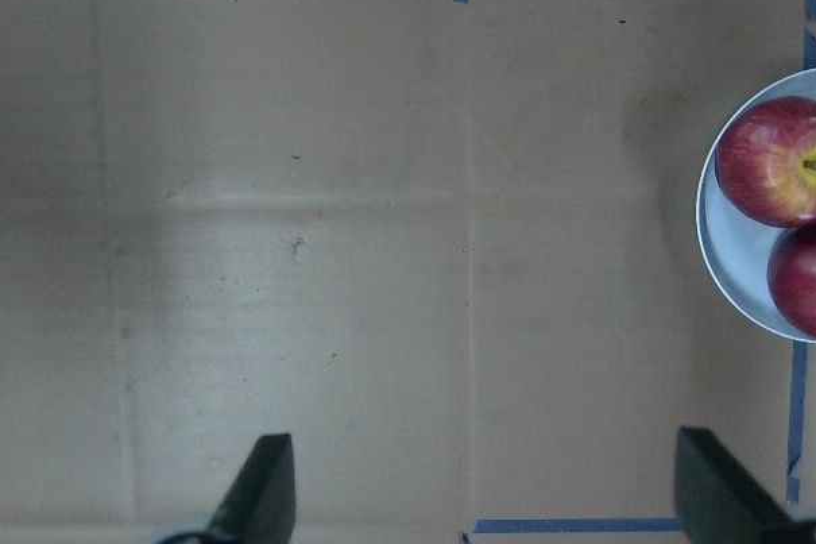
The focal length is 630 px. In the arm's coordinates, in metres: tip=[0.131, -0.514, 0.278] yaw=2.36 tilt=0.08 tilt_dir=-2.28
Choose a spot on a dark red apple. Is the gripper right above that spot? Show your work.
Dark red apple: pixel (789, 158)
Going straight down, the gripper lands at: (457, 293)
Error right in the image ≈ 0.191 m
Error up in the image ≈ 0.085 m
Image right, in the arm's axes = (cos(yaw), sin(yaw)) = (cos(2.36), sin(2.36)) = (-0.710, 0.704)
Image up, in the arm's axes = (-sin(yaw), cos(yaw)) = (-0.704, -0.710)
Move = error right · image right + error up · image up = 0.191 · (-0.710, 0.704) + 0.085 · (-0.704, -0.710) = (-0.195, 0.074) m
Goal = tip + move = (0.131, -0.514) + (-0.195, 0.074) = (-0.064, -0.440) m
Length of the move = √((-0.195)² + 0.074²) = 0.209 m
Lined up (within 0.02 m)? 0.209 ≥ 0.02, so no
